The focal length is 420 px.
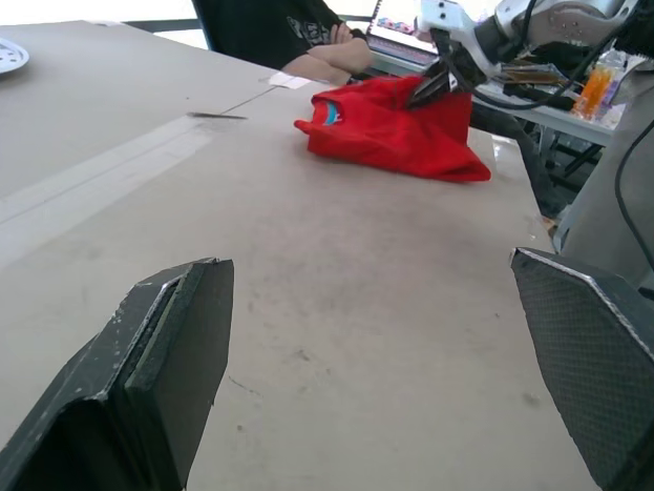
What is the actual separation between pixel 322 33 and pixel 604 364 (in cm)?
140.3

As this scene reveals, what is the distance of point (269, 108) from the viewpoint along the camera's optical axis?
0.554m

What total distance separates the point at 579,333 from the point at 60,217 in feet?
1.006

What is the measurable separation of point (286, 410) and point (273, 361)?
29mm

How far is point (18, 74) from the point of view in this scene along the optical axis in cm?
49.3

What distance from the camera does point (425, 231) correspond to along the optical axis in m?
0.356

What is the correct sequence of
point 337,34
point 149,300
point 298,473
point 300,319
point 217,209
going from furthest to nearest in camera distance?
point 337,34 > point 217,209 > point 300,319 > point 298,473 > point 149,300

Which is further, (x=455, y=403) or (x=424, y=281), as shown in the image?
(x=424, y=281)

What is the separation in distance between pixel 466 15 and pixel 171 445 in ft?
1.618

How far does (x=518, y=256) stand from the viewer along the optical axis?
0.099m

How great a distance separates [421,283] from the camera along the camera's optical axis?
0.293 meters

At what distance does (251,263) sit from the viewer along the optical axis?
0.901 feet

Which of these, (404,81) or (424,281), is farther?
(404,81)

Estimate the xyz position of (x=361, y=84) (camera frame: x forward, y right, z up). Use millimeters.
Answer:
(524, 44, 204)

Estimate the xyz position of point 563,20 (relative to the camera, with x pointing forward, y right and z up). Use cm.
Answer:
(37.2, 21.6, 20.5)

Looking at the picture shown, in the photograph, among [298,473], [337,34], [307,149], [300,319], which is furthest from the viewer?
[337,34]

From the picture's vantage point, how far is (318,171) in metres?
0.416

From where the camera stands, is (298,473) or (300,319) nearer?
(298,473)

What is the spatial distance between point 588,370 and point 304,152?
0.403m

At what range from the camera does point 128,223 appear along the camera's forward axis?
0.940 ft

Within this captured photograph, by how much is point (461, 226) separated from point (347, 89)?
24.6cm

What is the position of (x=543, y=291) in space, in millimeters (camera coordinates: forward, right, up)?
(87, 46, -10)

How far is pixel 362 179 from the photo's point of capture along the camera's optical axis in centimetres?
42.2
